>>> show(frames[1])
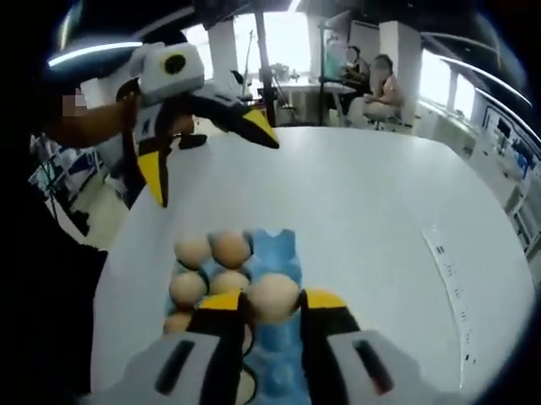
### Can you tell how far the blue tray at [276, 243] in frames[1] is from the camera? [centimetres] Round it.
around 21 centimetres

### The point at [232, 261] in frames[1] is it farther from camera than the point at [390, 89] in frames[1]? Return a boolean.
false

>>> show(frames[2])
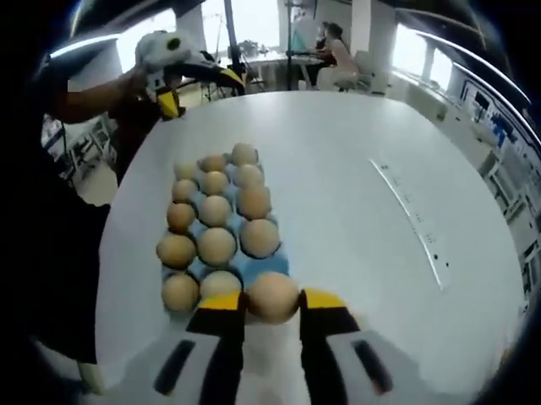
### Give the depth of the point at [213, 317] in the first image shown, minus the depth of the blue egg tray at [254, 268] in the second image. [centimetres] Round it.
-11 centimetres

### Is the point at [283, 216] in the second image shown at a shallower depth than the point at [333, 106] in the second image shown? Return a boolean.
true

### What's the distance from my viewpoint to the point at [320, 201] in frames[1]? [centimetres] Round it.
around 28 centimetres

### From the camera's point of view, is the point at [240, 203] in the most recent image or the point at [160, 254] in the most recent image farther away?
the point at [240, 203] in the most recent image

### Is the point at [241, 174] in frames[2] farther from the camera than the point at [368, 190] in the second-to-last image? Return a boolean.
false

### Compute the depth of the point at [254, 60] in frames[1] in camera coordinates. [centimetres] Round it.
around 230 centimetres

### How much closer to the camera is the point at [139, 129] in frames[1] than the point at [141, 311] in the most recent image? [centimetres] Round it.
3 centimetres

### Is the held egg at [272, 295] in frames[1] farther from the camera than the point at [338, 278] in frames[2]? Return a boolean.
false

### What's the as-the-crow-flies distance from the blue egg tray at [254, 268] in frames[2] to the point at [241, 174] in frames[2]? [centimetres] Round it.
around 12 centimetres

